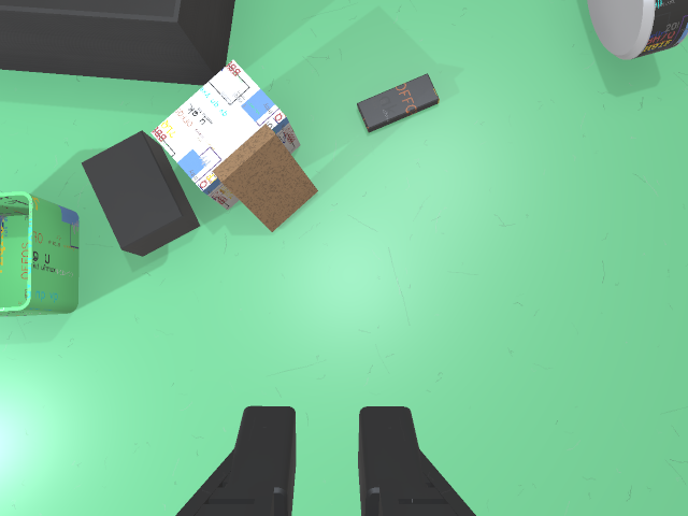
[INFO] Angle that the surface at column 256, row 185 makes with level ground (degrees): 67
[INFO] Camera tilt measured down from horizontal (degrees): 81
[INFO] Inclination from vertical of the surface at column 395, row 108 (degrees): 90
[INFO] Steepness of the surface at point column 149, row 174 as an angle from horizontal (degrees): 0
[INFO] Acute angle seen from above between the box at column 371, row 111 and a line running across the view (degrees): 22
